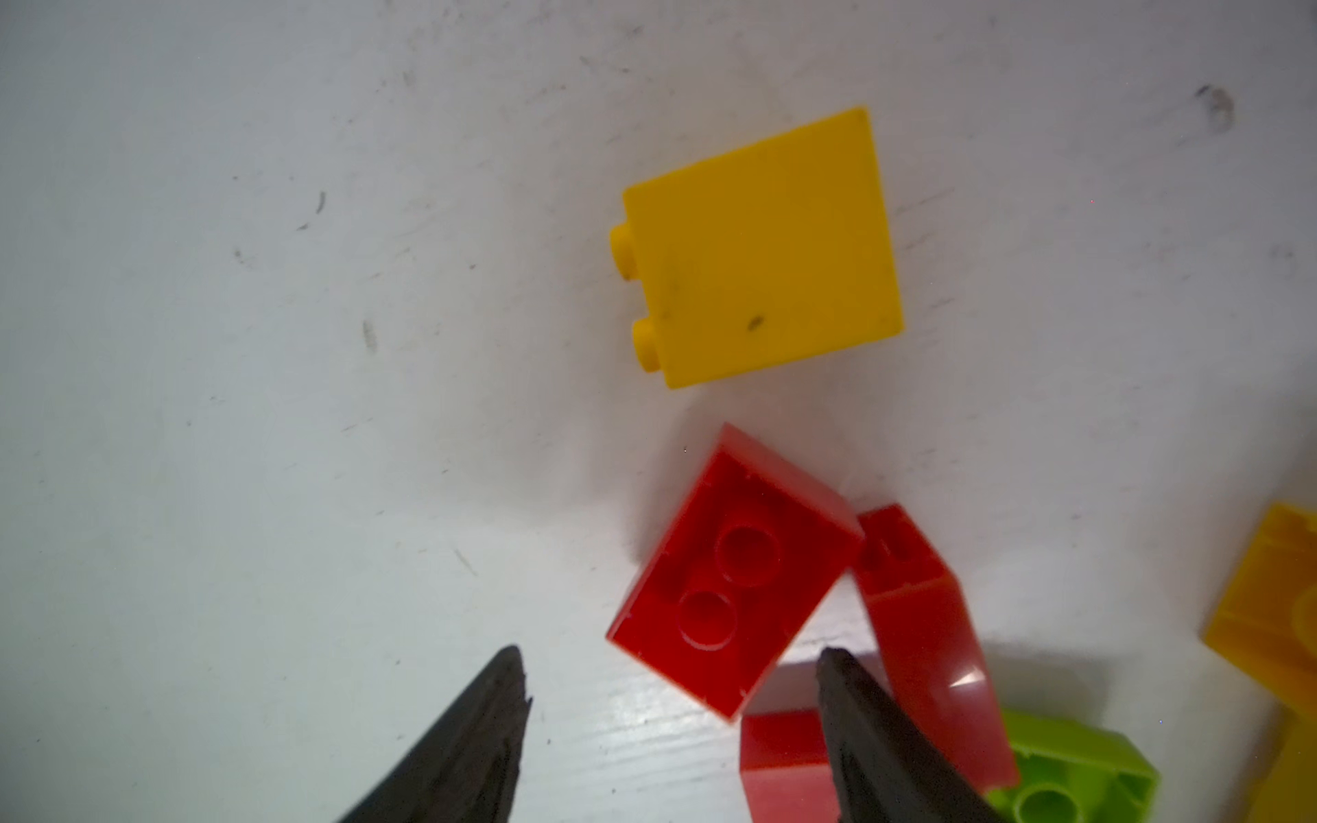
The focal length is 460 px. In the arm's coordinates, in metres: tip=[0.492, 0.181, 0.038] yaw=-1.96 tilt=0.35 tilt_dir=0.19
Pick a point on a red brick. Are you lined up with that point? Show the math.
Red brick: pixel (735, 569)
Where the gripper would land: (664, 655)
Offset right in the image ≈ 0.015 m
Offset up in the image ≈ 0.019 m
Image right, in the arm's axes = (cos(yaw), sin(yaw)) = (cos(-1.96), sin(-1.96)) = (-0.379, -0.925)
Image up, in the arm's axes = (-sin(yaw), cos(yaw)) = (0.925, -0.379)
Move = offset right * image right + offset up * image up = 0.015 * (-0.379, -0.925) + 0.019 * (0.925, -0.379) = (0.012, -0.021) m
Target = tip + move = (0.492, 0.181) + (0.012, -0.021) = (0.504, 0.160) m
Length of the move = sqrt(0.012^2 + (-0.021)^2) = 0.024 m
Lined up (within 0.02 m)? 0.024 >= 0.02, so no
